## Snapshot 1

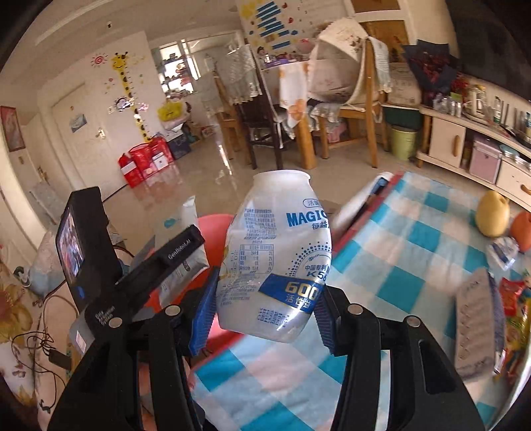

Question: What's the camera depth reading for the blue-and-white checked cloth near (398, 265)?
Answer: 23.9 cm, roughly.

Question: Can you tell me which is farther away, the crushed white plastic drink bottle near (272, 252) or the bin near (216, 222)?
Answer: The bin is further away.

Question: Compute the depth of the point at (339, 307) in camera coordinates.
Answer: Maybe 7.8 cm.

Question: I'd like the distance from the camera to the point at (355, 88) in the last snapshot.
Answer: The point at (355, 88) in the last snapshot sits about 97.0 cm away.

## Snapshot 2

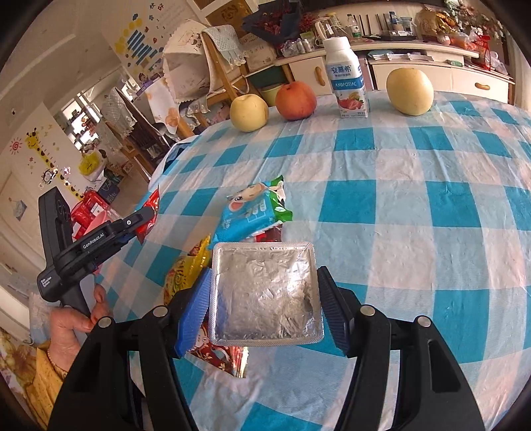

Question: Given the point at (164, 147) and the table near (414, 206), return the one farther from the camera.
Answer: Looks like the point at (164, 147).

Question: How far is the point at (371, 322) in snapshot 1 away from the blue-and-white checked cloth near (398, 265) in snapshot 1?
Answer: Roughly 23.1 cm in a straight line.

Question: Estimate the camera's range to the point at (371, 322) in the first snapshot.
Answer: Roughly 6.2 cm.

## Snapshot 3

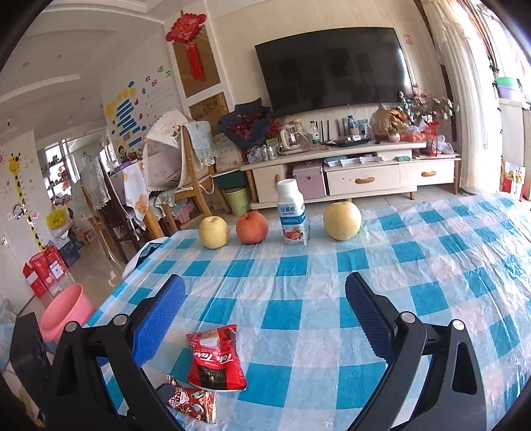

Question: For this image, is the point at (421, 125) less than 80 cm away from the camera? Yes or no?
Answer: no

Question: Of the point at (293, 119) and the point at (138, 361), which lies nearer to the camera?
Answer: Going with the point at (138, 361).

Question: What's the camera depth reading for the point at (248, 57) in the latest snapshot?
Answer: Somewhere near 135.1 cm.

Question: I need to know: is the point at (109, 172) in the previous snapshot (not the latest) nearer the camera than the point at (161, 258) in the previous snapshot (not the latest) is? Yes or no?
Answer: no

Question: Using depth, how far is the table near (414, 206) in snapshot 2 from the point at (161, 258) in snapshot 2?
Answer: Looks like 31.6 cm.

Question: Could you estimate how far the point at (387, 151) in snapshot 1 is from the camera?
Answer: Roughly 140.2 cm from the viewpoint.

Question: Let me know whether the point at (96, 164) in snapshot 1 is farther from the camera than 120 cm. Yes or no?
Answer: yes

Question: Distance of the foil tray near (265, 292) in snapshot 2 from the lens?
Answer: 10.5 cm, roughly.

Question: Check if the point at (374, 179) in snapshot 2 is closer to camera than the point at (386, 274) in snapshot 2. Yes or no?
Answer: no

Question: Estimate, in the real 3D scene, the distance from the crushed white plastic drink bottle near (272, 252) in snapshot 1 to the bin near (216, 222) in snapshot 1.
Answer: That's roughly 27.2 cm.

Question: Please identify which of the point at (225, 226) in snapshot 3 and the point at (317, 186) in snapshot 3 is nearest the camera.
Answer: Pretty sure it's the point at (225, 226) in snapshot 3.

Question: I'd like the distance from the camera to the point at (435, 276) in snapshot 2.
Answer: Roughly 11.2 cm from the viewpoint.

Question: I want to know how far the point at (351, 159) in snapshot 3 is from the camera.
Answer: 135.3 cm from the camera.

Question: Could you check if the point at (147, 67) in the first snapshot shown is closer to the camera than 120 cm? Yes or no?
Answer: no

